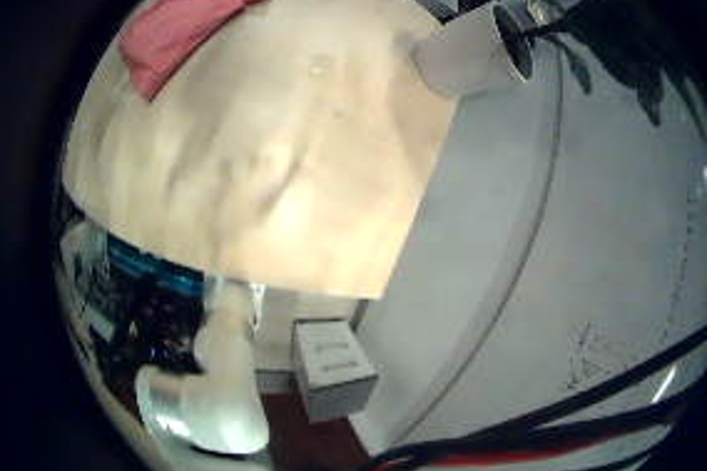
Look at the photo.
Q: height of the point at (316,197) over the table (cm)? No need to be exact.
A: It's 0 centimeters up.
